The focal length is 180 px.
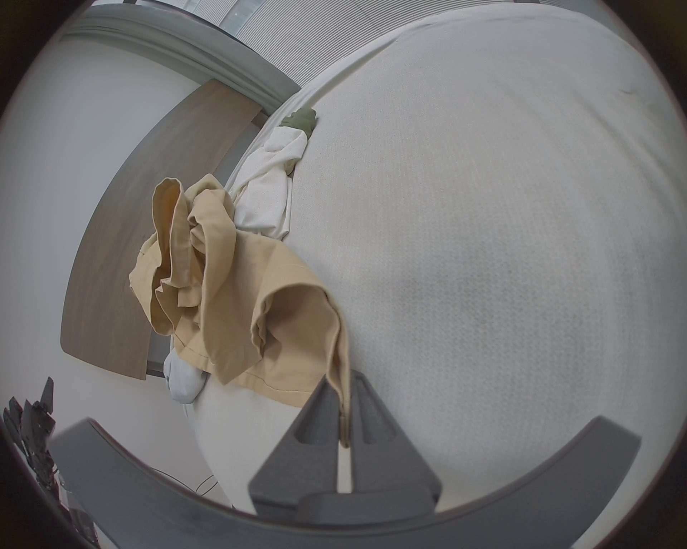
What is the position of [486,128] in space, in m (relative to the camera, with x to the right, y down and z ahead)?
(0.088, -0.090, 0.076)

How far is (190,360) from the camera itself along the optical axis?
0.619 ft

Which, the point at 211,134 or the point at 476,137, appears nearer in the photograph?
the point at 476,137

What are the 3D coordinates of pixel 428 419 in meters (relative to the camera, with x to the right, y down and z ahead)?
(0.035, 0.059, 0.060)

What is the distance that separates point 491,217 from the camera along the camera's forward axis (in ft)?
0.224

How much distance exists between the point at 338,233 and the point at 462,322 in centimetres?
9.5

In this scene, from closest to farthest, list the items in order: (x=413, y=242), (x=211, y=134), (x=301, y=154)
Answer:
(x=413, y=242) → (x=301, y=154) → (x=211, y=134)

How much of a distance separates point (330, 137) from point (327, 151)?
32 millimetres

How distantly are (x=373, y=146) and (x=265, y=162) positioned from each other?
0.492 feet

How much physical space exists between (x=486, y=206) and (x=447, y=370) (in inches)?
2.98

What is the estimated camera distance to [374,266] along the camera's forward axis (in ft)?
0.335

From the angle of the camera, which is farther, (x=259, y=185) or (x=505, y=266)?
(x=259, y=185)

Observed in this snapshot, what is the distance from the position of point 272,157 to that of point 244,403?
286 mm

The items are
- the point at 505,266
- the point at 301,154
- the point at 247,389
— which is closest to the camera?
the point at 505,266

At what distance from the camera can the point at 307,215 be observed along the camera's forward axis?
0.540 ft

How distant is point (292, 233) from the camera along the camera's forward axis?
17.2cm

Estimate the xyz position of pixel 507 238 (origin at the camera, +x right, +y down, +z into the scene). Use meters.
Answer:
(0.070, -0.016, 0.062)

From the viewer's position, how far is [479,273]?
0.220 feet

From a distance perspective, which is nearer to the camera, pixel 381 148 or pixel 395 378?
pixel 395 378

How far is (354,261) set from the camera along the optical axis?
0.369ft

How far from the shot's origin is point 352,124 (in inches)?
6.80

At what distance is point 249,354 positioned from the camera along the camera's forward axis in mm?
126

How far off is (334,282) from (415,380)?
0.072m
